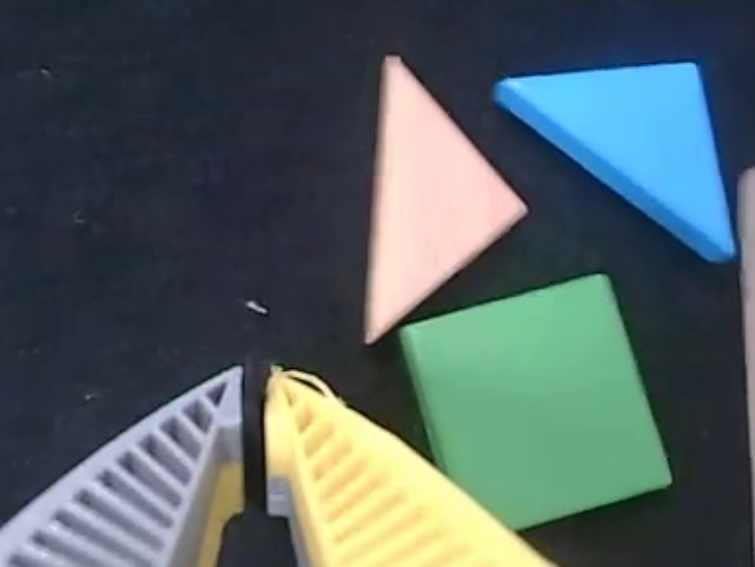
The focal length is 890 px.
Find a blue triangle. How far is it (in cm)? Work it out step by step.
Pixel: (636, 141)
Edges: (605, 183), (694, 63)
Span in pixels = √((694 − 605)² + (183 − 63)²) = 149 px
True span ≈ 2.5 cm
Depth = focal length × true span / span in pixels = 890 × 2.5 / 149 = 14.9 cm
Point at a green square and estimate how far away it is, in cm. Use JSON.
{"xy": [536, 397], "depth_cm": 14.1}
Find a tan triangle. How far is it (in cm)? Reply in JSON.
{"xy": [431, 200], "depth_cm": 14.6}
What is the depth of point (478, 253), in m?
0.152
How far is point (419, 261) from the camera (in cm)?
14.4
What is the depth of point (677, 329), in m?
0.153
